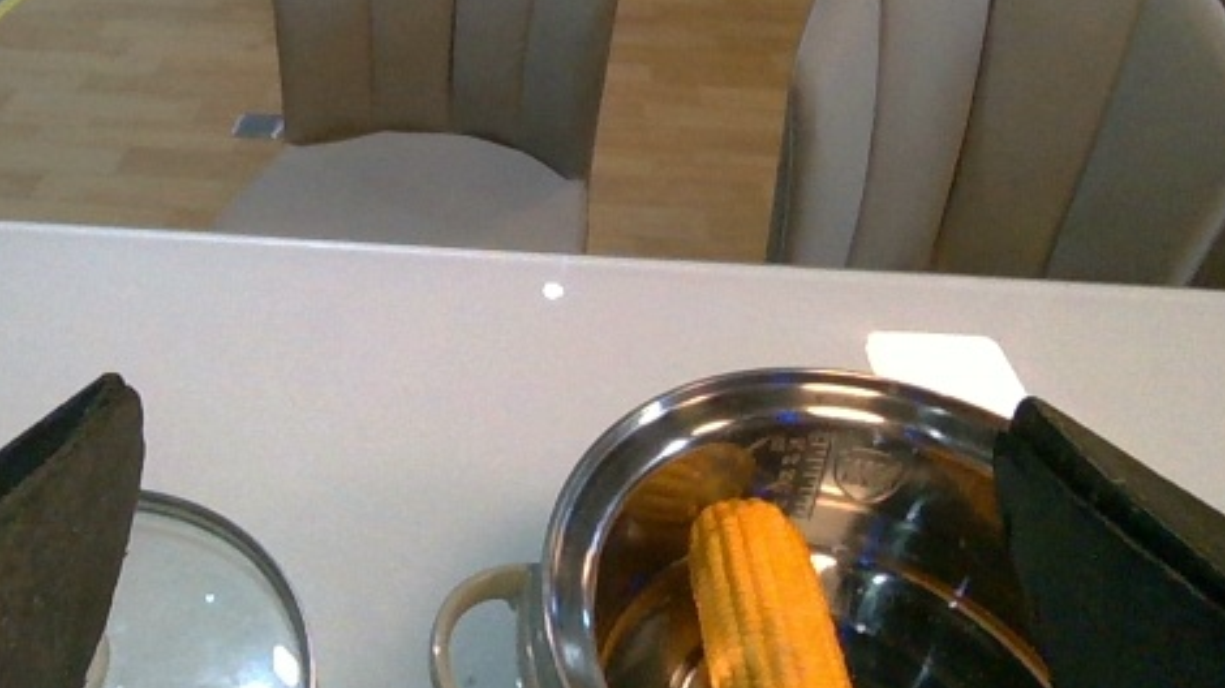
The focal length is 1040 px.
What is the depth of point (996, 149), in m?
1.160
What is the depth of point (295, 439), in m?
0.602
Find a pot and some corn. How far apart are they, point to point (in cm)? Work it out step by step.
Pot: pixel (874, 462), depth ≈ 43.1 cm
Corn: pixel (775, 668), depth ≈ 35.7 cm
Offset in the image plane ≈ 8.2 cm
Depth offset = 43.1 - 35.7 = 7.4 cm
Total distance = √(offset in the image plane² + depth offset²) = √(8.2² + 7.4²) = 11.0 cm
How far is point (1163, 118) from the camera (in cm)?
106.5
